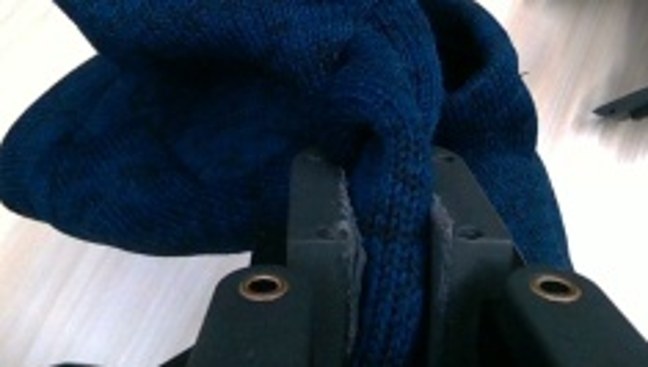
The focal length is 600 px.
the point at (301, 150) further from lens than the point at (111, 238)
no
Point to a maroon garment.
not visible
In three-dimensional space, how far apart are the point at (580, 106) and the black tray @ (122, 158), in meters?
not found
Next, the distance between the garment @ (288, 56) and the point at (144, 161). Give it in meters.
0.057 m
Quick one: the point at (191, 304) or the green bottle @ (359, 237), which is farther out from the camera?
green bottle not found
